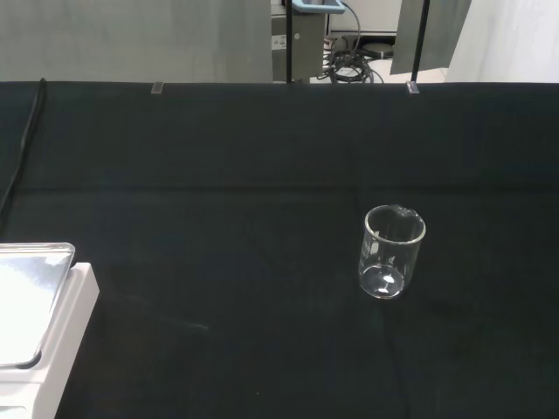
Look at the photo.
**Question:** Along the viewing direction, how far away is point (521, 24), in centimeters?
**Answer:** Its depth is about 161.4cm.

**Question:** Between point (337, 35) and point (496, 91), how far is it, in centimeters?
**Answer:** Around 193.7cm.

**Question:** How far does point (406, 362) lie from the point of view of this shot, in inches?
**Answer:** Somewhere near 23.3in.

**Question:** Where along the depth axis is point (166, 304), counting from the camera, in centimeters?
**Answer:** That's 64.8cm.

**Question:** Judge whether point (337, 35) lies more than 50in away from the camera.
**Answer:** Yep.

